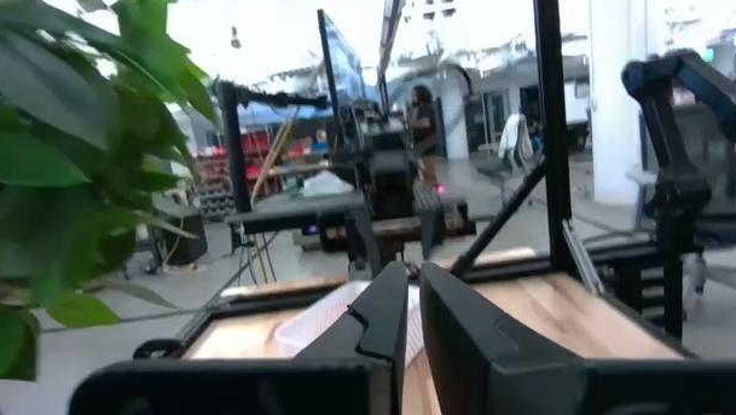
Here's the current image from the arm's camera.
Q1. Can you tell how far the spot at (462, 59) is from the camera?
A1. 4.84 m

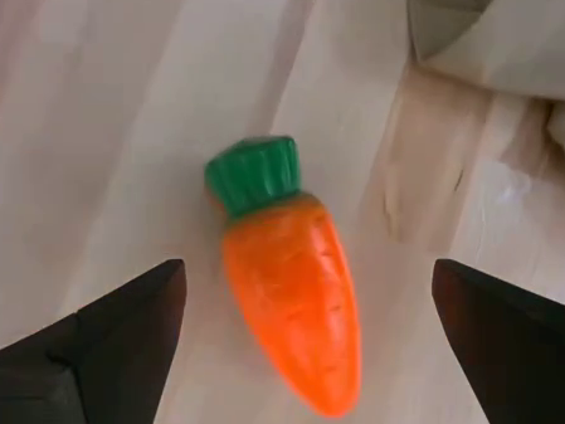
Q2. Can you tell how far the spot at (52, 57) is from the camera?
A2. 0.14 m

